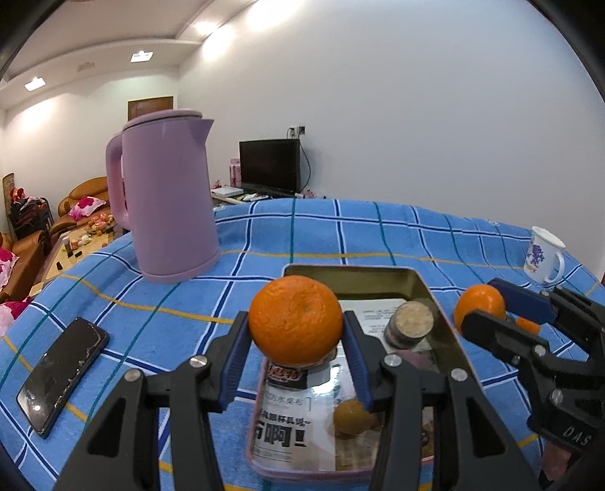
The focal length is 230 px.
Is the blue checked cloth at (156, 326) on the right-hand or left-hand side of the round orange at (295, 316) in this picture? Left.
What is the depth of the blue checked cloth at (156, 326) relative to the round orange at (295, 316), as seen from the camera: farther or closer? Farther.
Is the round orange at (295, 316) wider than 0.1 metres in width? No.
